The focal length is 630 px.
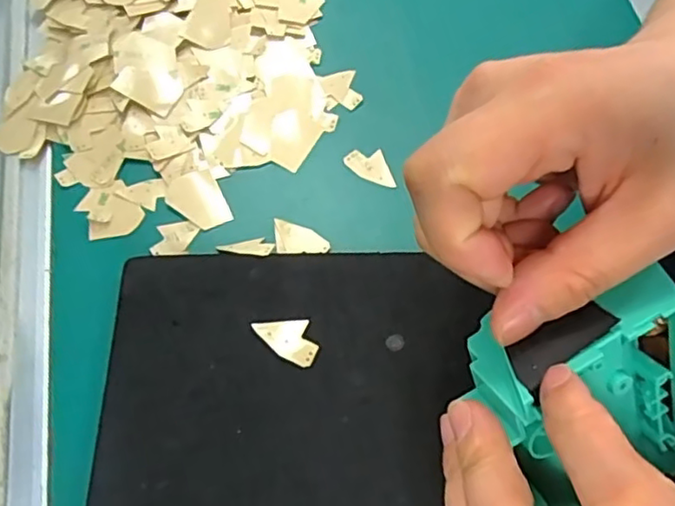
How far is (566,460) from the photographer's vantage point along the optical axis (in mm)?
142

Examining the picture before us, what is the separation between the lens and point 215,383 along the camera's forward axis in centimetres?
23.9

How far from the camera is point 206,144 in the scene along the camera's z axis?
296 mm

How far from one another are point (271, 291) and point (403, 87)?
0.128m

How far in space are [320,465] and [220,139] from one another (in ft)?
0.514

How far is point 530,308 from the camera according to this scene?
0.165 m

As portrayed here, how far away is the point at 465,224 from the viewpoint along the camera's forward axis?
14.9 centimetres

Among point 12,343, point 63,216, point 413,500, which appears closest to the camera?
point 413,500

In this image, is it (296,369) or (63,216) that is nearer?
(296,369)

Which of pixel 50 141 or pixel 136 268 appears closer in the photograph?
pixel 136 268

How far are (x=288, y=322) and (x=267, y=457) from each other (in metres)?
0.051

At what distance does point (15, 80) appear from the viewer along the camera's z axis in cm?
31.2

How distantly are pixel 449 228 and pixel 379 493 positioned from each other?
11.7 centimetres

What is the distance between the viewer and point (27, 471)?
236mm

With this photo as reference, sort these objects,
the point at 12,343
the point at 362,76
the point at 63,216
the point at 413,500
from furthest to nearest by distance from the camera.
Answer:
the point at 362,76 > the point at 63,216 > the point at 12,343 > the point at 413,500

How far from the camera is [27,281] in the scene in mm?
268

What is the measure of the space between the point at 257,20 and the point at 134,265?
0.147 meters

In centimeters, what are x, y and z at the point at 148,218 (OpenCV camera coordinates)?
(-8.4, -1.5, 28.1)

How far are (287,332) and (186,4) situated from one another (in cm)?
18.6

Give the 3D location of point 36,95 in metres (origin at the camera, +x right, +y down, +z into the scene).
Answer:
(-0.146, -0.076, 0.305)

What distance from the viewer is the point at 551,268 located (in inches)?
6.43

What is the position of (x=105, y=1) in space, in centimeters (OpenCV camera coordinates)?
(-12.0, -13.0, 32.4)
